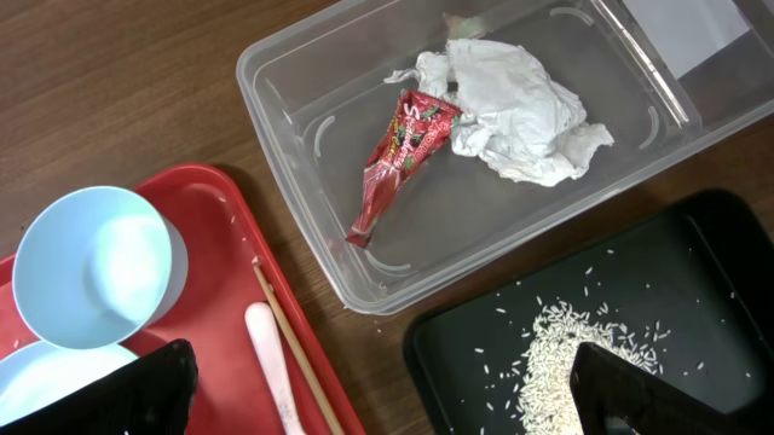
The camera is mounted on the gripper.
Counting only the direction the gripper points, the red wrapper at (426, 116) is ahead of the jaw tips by 0.250 metres.
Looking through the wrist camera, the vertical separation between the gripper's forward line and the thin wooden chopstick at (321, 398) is 0.177 metres down.
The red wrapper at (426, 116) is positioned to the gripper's right.
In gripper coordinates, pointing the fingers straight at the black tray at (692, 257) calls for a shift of 0.246 metres to the right and 0.088 metres down.
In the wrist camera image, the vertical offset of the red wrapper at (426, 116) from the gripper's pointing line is 0.013 metres up.
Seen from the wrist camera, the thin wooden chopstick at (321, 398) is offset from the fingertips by 0.048 metres to the left.
